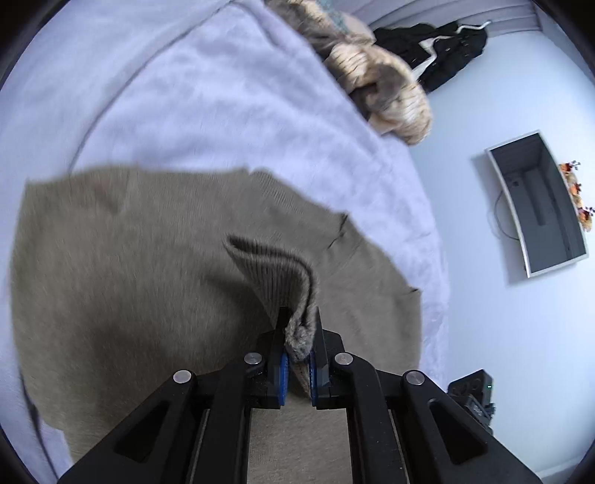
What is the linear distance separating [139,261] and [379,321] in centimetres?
27.0

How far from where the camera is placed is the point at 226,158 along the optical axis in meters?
0.186

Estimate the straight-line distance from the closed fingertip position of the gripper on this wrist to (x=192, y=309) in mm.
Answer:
69

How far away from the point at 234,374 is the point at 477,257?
53.93 inches

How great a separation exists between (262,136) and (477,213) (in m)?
1.317

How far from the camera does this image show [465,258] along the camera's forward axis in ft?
3.397

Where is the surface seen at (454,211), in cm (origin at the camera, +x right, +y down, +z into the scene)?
(91.2, -25.6, 108.7)

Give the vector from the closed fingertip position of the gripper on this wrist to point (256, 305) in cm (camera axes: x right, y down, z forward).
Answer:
(-2.9, 0.1, 3.0)

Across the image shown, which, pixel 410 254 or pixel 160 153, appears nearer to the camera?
pixel 160 153

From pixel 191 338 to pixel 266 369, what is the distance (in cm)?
7.9

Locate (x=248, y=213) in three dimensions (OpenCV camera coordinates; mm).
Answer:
(-40, -34, 185)

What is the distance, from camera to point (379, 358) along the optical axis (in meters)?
0.255

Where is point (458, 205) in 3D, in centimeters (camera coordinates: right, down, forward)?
(93.4, -28.9, 107.4)

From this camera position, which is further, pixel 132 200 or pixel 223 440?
pixel 132 200

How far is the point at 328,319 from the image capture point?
219 mm

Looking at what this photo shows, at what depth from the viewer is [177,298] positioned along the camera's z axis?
0.135m

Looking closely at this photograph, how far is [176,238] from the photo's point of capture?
0.138m

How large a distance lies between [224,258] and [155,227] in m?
0.054

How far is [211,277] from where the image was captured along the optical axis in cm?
15.0

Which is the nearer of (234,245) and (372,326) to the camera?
(234,245)

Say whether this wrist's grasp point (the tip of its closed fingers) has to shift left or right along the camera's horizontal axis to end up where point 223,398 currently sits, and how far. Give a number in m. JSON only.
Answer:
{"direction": "left", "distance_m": 0.022}

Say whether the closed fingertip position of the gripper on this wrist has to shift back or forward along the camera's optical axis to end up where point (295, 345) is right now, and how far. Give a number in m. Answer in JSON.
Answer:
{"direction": "back", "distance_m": 0.044}

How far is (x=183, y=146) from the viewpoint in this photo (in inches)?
6.24

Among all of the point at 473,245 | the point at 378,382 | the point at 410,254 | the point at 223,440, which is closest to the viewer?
the point at 223,440

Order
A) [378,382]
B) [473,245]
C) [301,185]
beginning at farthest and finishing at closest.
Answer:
[473,245], [301,185], [378,382]

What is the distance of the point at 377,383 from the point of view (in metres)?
0.064

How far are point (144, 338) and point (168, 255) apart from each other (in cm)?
5.7
